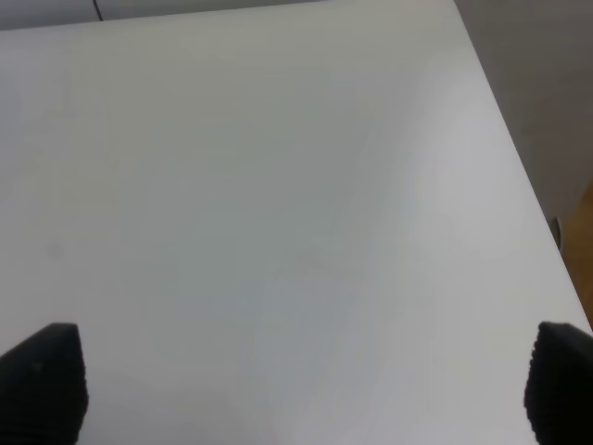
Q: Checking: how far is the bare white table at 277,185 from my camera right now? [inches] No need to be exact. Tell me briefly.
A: 19in, roughly.
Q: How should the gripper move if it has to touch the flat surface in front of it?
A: Lower slowly and avoid scraping it.
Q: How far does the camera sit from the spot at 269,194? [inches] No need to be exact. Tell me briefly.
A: Around 18in.
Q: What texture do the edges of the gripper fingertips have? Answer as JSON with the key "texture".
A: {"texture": "bumpy, ridged"}
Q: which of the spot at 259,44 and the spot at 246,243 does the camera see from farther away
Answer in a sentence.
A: The more distant is the spot at 259,44.
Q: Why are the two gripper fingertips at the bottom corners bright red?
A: They aren't red; they're black.
